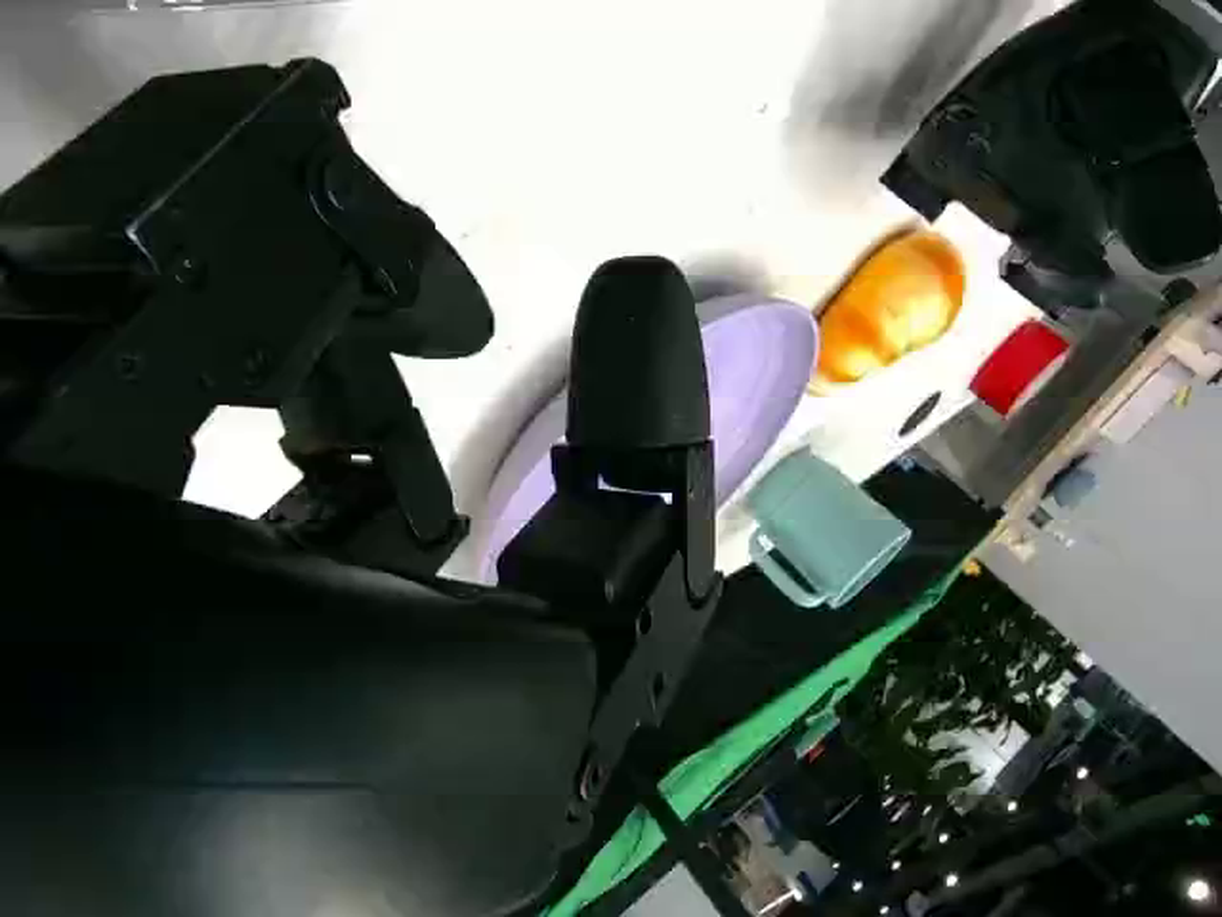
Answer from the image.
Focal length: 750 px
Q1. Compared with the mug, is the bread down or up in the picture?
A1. up

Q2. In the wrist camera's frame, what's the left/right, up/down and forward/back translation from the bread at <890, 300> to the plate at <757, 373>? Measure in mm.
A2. left 68 mm; down 37 mm; forward 1 mm

